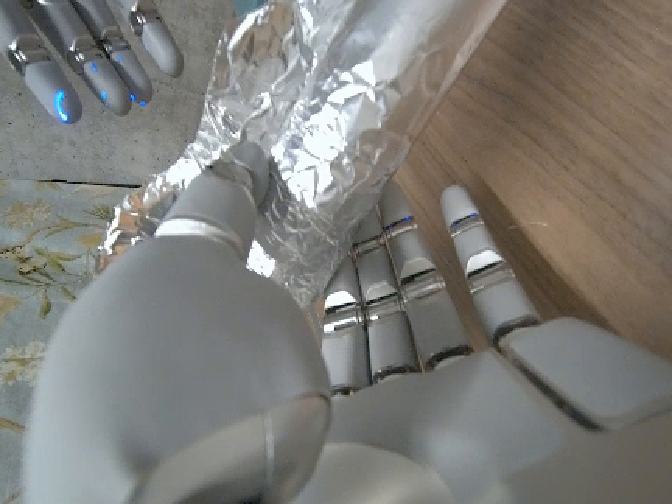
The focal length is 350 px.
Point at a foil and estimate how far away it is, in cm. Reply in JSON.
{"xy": [336, 69], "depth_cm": 10.6}
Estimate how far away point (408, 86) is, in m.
0.102
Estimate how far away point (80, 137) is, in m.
0.817
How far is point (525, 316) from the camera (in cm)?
9.9
